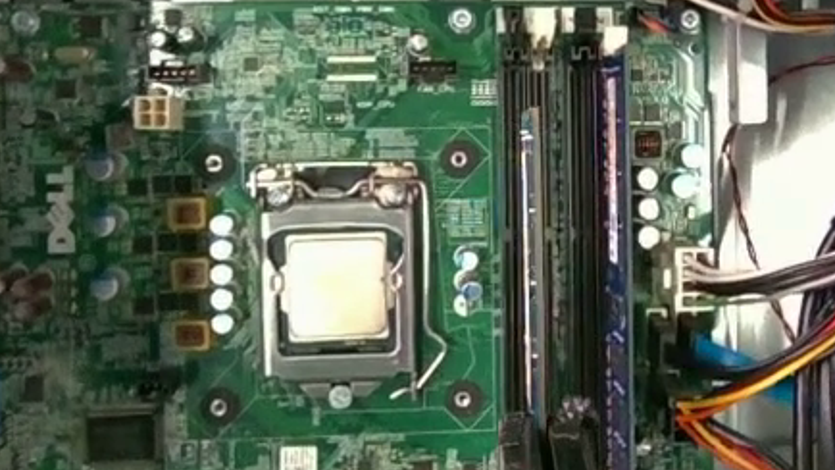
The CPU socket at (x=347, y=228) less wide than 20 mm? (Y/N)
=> N
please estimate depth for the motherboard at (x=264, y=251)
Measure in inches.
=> 9.0 in
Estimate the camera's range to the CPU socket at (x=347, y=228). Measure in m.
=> 0.232 m
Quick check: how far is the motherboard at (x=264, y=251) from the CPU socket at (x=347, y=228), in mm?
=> 25 mm
